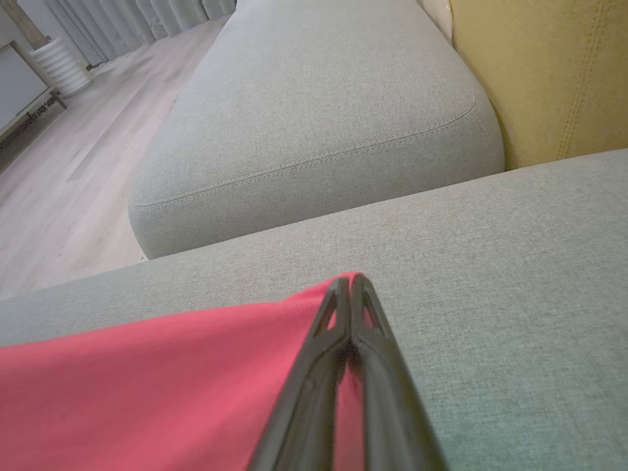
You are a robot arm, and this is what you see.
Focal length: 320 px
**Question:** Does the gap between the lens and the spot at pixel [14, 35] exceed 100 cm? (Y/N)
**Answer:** Y

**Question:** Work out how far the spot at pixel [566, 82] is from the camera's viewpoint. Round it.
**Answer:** 30 cm

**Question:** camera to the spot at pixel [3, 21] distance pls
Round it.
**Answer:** 256 cm

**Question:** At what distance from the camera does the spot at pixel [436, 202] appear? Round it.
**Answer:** 26 cm

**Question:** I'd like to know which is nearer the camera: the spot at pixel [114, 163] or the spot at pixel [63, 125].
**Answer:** the spot at pixel [114, 163]

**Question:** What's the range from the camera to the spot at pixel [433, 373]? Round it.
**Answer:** 15 cm

